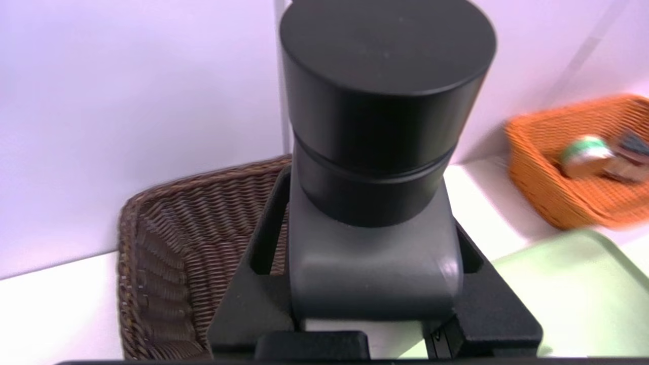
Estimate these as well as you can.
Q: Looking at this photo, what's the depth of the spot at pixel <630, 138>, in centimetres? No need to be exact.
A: About 51 cm from the camera.
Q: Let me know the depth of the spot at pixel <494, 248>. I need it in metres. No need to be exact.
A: The spot at pixel <494, 248> sits about 0.44 m away.
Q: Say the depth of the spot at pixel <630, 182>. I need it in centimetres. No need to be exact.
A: About 51 cm from the camera.
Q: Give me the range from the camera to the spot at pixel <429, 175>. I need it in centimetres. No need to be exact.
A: Roughly 6 cm from the viewpoint.
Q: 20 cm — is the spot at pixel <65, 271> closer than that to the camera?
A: no
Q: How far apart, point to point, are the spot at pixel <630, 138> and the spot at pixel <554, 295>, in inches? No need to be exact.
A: That's roughly 12 in.
